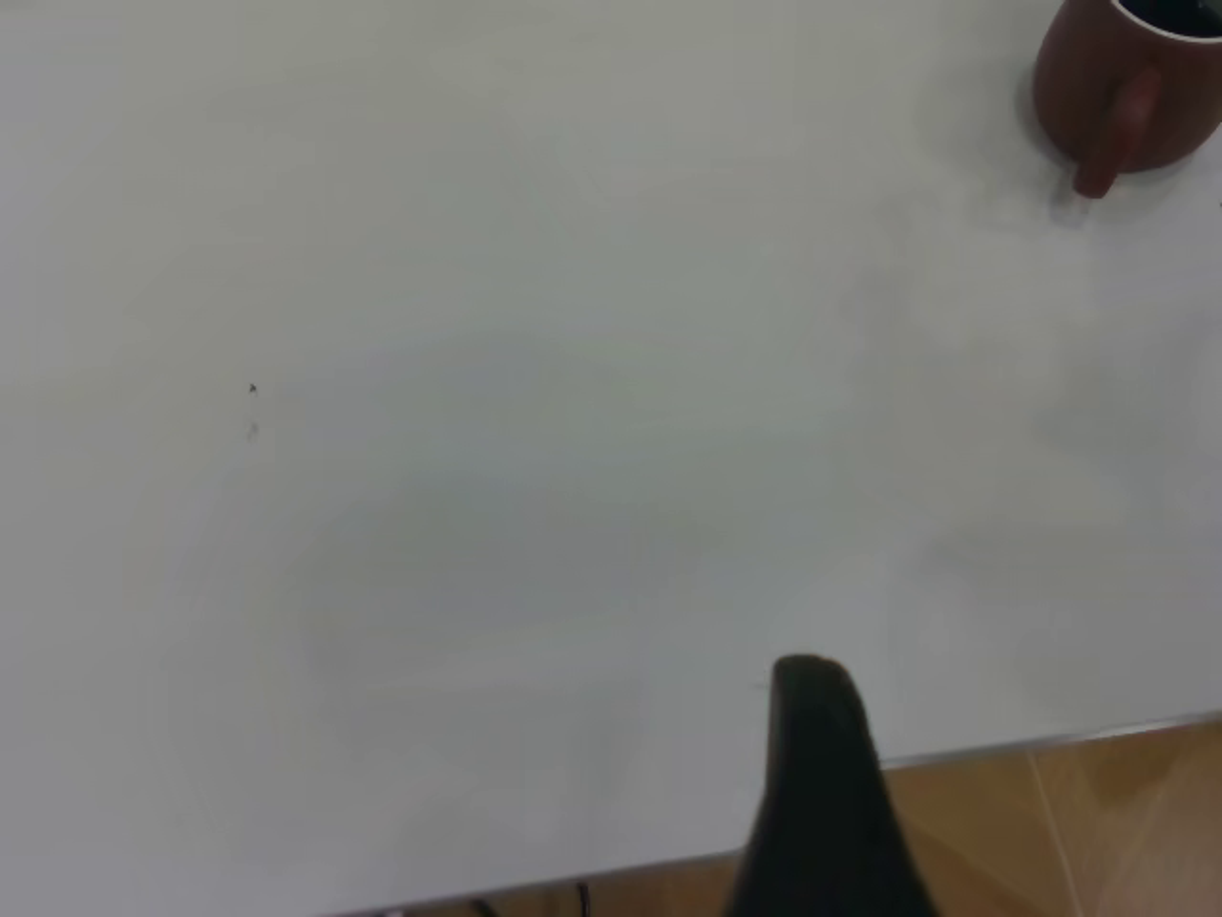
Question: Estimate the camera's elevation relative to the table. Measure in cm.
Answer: 48.0

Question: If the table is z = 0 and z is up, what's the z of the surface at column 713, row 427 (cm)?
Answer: 0.0

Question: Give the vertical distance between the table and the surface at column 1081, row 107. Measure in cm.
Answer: 3.5

